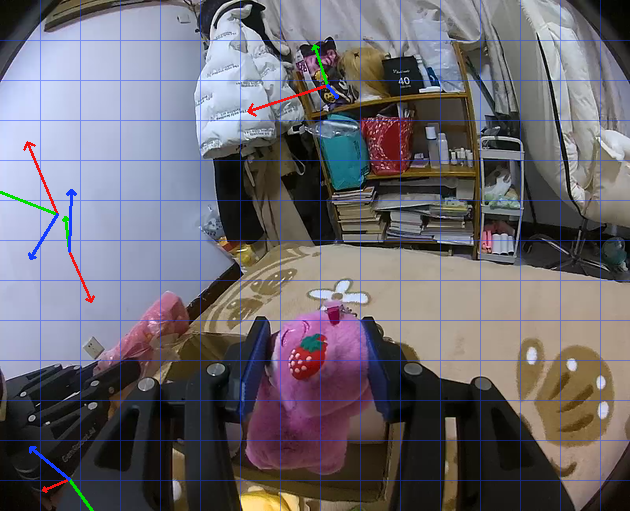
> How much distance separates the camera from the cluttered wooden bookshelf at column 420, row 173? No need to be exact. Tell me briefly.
Estimated at 90 cm.
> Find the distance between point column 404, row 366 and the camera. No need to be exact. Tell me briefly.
8 cm or so.
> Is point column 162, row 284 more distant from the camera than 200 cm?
No
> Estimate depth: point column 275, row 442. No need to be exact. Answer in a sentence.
I'd estimate 9 cm.
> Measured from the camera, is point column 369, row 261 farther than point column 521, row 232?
No
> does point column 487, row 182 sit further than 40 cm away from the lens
Yes
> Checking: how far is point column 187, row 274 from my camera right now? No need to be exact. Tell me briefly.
About 117 cm from the camera.
